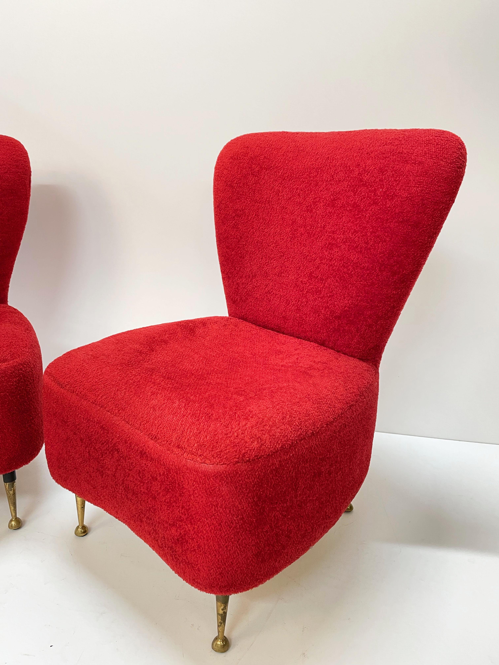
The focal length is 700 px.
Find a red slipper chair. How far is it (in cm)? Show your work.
Position in the image: (267, 365)
Endpoints: (148, 541), (403, 130)
Apparent span = √((403 − 148)² + (541 − 130)²) = 484 px
Real span ≈ 89.5 cm
Distance = focal length × real span / apparent span = 700 × 89.5 / 484 = 129.4 cm
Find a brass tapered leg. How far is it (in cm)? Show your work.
Position in the image: (221, 626)
Endpoints: (220, 653), (222, 596)
Apparent span = √((222 − 220)² + (653 − 596)²) = 57 px
Real span ≈ 10.0 cm
Distance = focal length × real span / apparent span = 700 × 10.0 / 57 = 122.8 cm
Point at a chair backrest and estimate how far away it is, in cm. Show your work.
Position in the image: (331, 229)
Endpoints: (225, 291), (465, 149)
Apparent span = √((465 − 225)² + (291 − 149)²) = 279 px
Real span ≈ 56.9 cm
Distance = focal length × real span / apparent span = 700 × 56.9 / 279 = 142.8 cm
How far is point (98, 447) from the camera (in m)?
1.229
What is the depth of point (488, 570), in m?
1.447
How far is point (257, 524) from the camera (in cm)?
110.3
